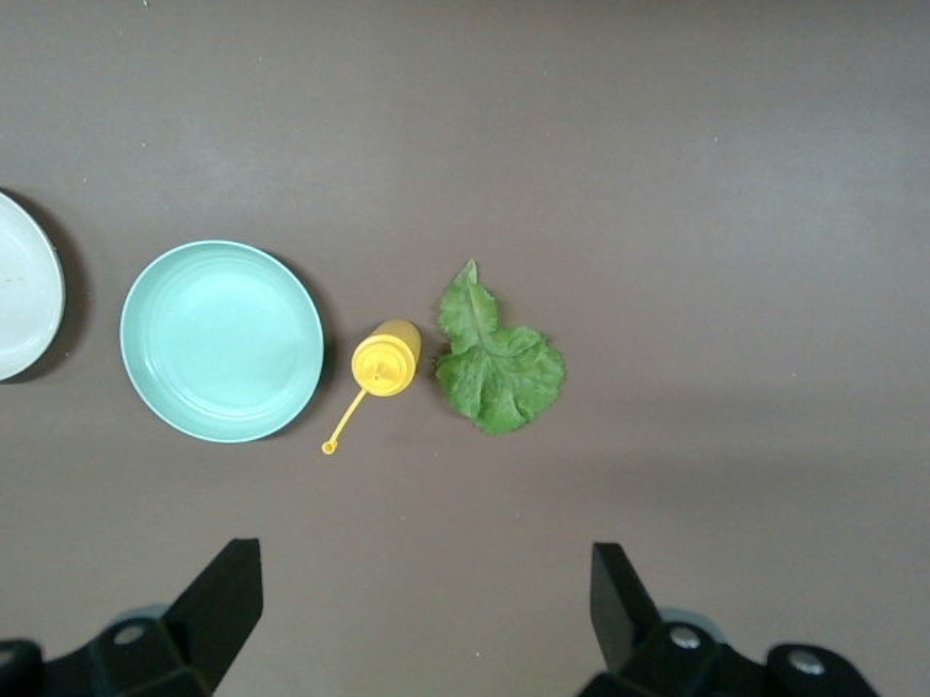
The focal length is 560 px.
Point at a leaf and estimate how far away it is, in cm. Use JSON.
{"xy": [502, 373], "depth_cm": 55.5}
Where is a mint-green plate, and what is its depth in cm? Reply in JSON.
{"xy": [221, 333], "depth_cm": 56.0}
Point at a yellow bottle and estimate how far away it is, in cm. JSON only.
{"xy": [385, 359], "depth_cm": 41.2}
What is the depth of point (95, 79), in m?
0.528
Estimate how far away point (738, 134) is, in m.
0.522
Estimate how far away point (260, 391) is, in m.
0.567
